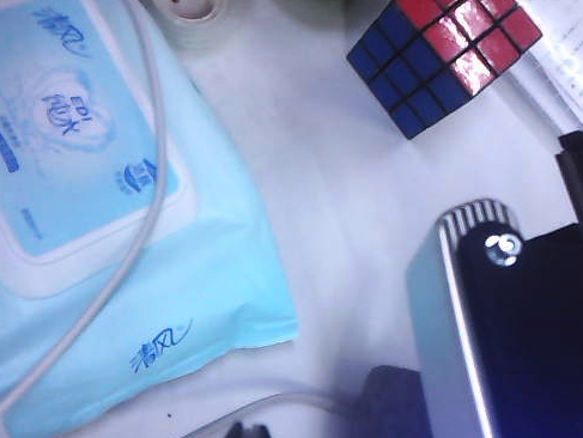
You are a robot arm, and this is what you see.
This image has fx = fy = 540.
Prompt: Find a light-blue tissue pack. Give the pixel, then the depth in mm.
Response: (66, 200), 202 millimetres

